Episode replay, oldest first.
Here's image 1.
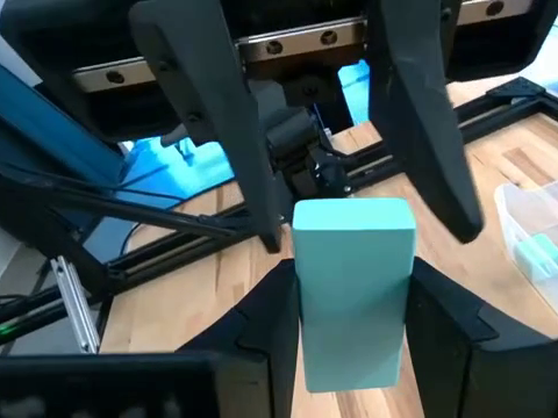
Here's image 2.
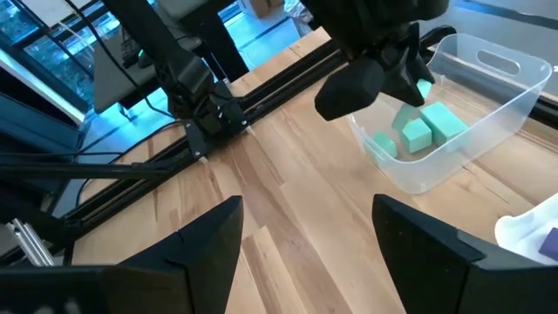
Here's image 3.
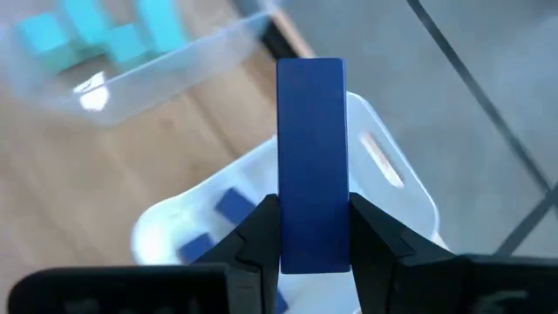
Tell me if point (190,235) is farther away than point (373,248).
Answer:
Yes
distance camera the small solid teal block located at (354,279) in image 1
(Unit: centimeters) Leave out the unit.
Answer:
9.5
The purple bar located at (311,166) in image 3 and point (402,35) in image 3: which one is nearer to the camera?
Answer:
purple bar located at (311,166) in image 3
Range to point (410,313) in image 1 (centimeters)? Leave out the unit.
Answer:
9.0
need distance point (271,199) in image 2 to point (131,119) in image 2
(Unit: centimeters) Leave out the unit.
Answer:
281.2
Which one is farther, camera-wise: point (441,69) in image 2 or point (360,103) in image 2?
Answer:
point (441,69) in image 2
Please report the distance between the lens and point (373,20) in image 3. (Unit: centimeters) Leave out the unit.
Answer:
140.6
